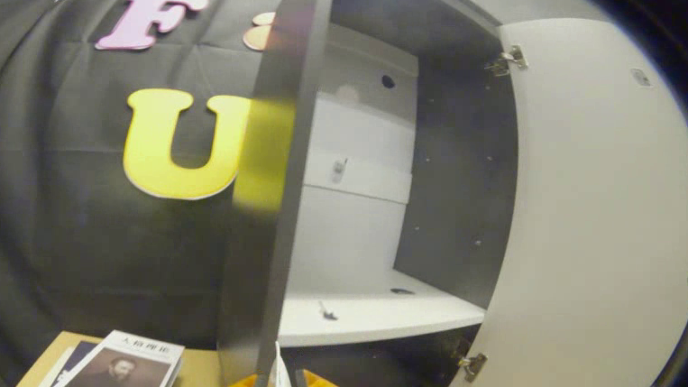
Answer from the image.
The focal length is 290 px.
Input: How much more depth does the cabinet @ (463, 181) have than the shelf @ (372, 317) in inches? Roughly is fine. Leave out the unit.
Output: 8
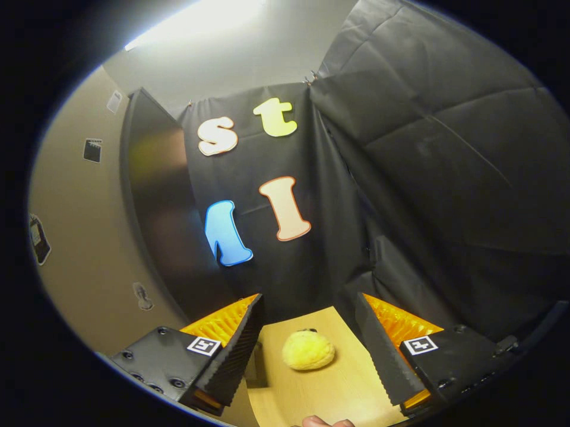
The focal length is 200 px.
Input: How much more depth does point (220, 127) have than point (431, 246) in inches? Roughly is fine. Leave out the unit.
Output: 15
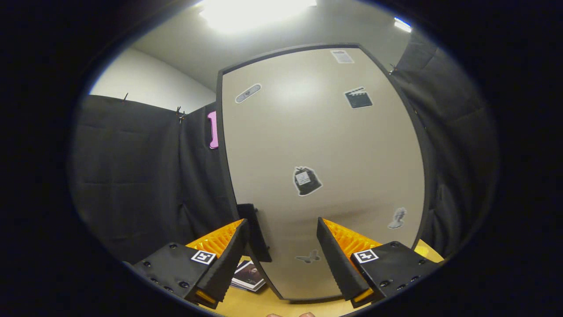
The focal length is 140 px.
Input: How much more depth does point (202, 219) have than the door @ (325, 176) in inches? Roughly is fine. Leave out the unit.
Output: 21
